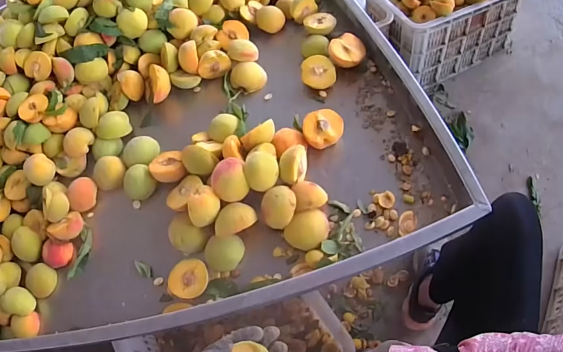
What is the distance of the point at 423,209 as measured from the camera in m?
0.567

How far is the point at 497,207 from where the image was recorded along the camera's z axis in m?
0.532

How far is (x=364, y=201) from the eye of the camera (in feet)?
1.918

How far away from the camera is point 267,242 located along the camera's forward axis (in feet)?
1.891

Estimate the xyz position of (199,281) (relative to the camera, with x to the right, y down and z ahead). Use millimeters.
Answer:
(-108, 146, 521)

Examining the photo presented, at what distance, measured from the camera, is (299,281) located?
0.491m

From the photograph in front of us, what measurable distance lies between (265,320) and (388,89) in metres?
0.470

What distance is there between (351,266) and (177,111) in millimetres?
458

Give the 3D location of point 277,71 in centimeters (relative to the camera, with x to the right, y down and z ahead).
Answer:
(-0.5, -19.7, 73.3)

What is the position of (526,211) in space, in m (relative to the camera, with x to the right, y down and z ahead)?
(0.351, 0.055, 0.480)

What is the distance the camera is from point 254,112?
68.7 centimetres

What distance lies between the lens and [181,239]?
0.560 metres

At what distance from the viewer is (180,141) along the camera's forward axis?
2.523ft

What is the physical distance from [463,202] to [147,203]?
1.659 ft

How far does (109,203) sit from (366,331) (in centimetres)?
62.7

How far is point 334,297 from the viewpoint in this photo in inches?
35.42
